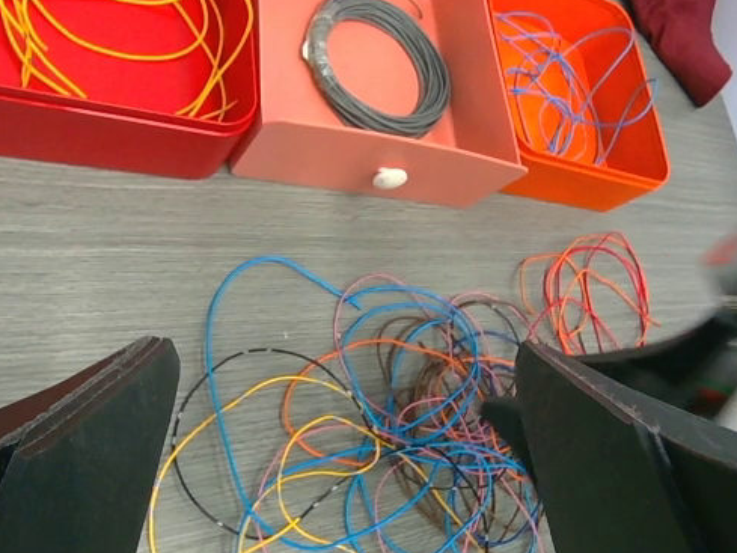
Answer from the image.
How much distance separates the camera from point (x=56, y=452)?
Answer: 8.8 centimeters
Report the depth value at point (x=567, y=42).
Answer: 57.9 centimeters
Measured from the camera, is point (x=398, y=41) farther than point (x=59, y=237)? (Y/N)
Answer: Y
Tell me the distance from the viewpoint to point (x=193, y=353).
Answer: 30.8 centimeters
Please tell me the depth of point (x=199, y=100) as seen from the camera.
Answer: 34.4 centimeters
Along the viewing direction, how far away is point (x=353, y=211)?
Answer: 38.9 centimeters
